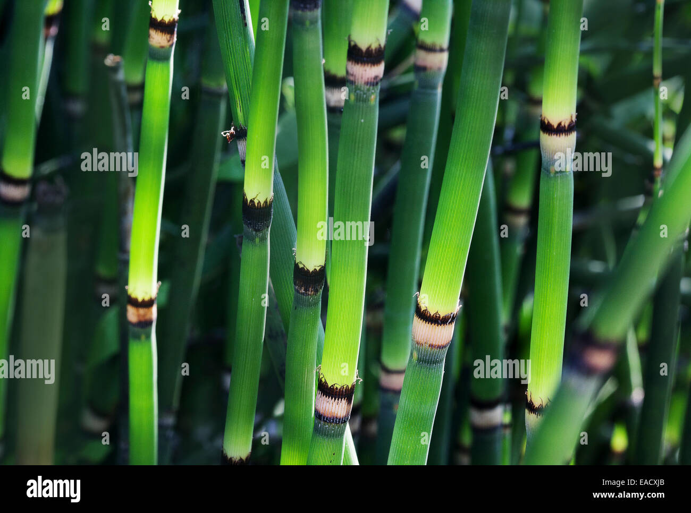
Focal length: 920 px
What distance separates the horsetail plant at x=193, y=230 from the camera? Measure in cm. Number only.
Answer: 32.0
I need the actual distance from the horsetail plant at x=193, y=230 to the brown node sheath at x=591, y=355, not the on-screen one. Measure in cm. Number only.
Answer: 16.6
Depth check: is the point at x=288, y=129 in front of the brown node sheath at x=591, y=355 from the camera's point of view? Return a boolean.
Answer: False
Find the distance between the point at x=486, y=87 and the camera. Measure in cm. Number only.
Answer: 21.3
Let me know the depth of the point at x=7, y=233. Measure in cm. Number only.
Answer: 29.7
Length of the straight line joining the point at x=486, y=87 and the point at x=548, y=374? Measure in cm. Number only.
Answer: 7.1
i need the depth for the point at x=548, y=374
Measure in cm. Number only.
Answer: 22.5
